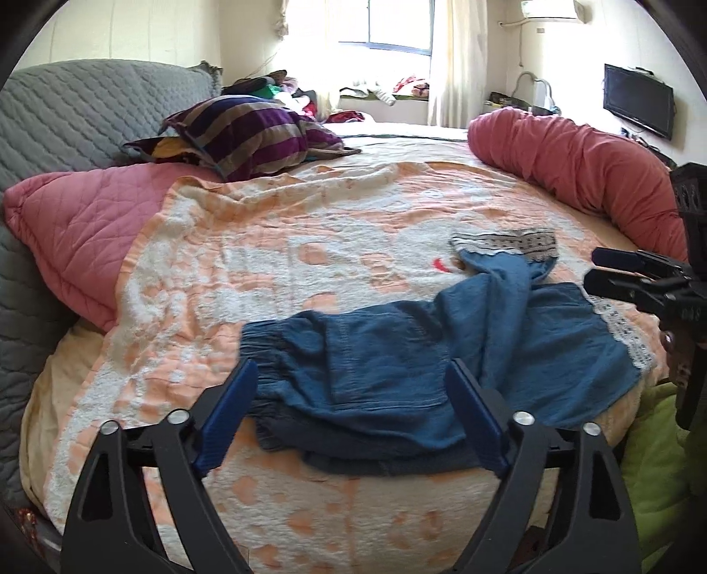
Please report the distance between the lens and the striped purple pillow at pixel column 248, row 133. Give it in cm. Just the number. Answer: 56.2
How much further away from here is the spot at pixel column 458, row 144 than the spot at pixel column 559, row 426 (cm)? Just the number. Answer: 96.9
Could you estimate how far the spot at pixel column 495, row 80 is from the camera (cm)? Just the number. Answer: 219.7
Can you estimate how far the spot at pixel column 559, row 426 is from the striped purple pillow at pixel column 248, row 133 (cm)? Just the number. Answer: 78.6
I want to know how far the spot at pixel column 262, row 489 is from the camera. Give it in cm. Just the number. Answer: 15.1
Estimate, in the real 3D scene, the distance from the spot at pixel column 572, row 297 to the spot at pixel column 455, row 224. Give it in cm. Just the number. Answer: 26.3
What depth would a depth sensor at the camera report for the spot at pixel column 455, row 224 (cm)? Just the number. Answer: 48.8
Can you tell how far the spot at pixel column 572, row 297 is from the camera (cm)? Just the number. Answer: 30.4
